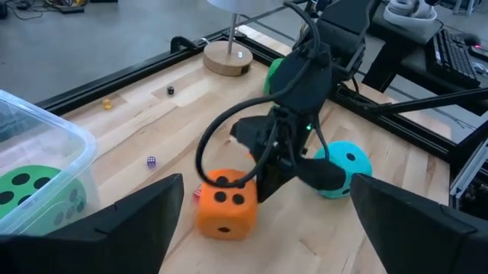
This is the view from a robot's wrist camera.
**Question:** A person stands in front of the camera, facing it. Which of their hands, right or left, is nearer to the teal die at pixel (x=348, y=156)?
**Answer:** Left

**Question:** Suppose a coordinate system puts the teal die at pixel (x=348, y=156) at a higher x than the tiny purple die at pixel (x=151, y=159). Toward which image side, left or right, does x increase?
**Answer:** Right

